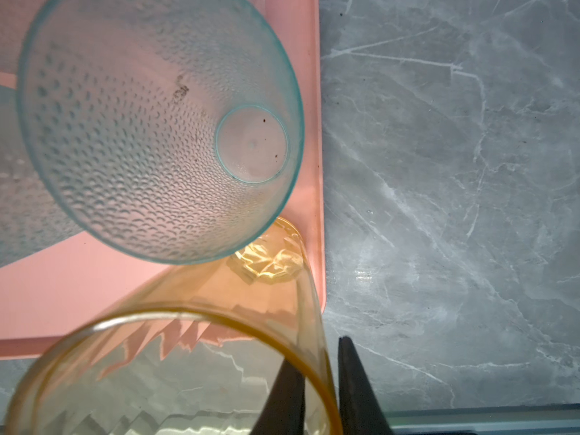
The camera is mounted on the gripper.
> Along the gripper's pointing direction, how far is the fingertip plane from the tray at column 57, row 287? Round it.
8 cm
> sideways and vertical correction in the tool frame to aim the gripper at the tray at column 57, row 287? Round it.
left 22 cm; down 5 cm
